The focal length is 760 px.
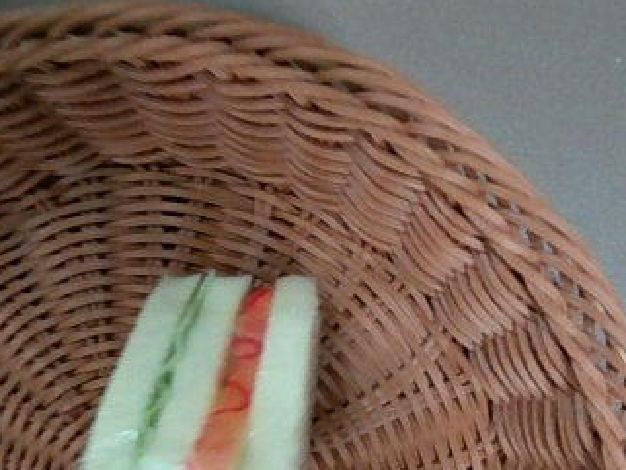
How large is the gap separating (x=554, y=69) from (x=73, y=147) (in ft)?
0.464

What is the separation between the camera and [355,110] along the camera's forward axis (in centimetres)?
17.7

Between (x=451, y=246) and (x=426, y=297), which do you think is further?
(x=426, y=297)

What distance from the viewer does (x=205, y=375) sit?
0.185 m

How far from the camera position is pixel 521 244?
173 millimetres

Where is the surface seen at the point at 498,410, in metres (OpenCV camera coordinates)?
(0.054, 0.051, 0.218)

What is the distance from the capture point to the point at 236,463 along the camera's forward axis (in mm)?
170

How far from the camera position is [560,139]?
9.03 inches

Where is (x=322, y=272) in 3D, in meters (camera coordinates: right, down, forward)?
(0.003, 0.011, 0.220)

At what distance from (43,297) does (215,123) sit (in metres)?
0.079

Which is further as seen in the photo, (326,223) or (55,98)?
(326,223)

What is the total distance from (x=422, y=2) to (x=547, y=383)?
11.6cm

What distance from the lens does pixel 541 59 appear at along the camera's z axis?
9.03 inches

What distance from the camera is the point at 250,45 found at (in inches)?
7.18

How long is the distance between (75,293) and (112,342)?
0.062 feet

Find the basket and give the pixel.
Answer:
[482, 338]

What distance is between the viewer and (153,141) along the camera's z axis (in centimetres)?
21.6

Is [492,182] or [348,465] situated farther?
[348,465]
